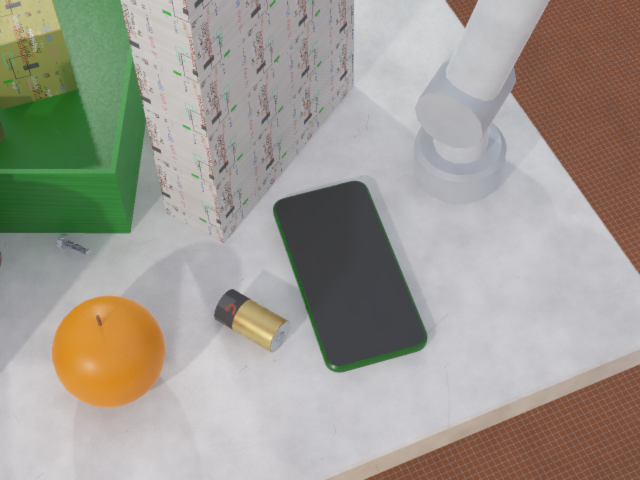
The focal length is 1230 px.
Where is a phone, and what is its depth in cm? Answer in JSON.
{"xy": [349, 277], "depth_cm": 92.1}
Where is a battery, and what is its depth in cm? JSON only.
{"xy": [252, 320], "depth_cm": 88.2}
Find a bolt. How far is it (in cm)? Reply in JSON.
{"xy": [68, 243], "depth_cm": 94.6}
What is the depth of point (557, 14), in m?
2.145
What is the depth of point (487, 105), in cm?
88.7
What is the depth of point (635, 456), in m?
1.662
